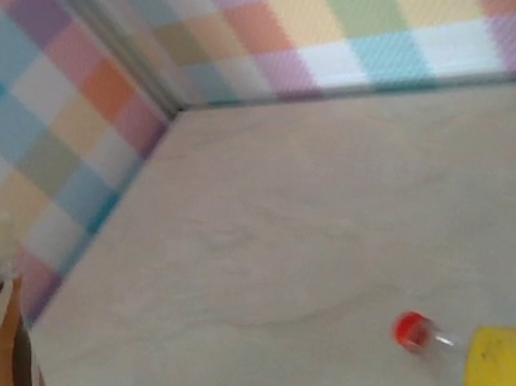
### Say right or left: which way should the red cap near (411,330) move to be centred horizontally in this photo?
left

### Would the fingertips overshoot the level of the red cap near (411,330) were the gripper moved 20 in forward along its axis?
yep

